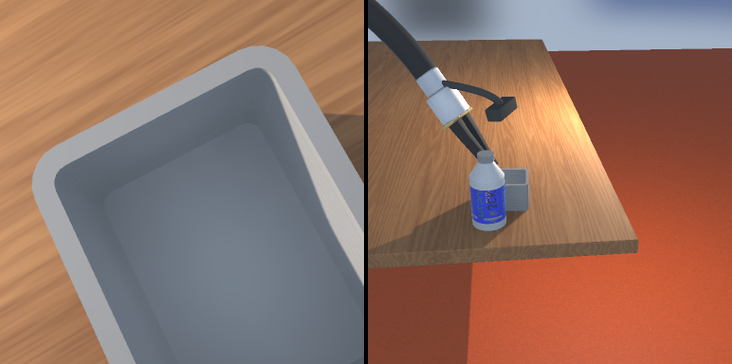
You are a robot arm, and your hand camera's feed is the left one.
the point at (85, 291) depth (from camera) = 13 cm
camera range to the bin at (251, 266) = 18 cm
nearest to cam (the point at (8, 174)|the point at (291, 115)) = the point at (291, 115)
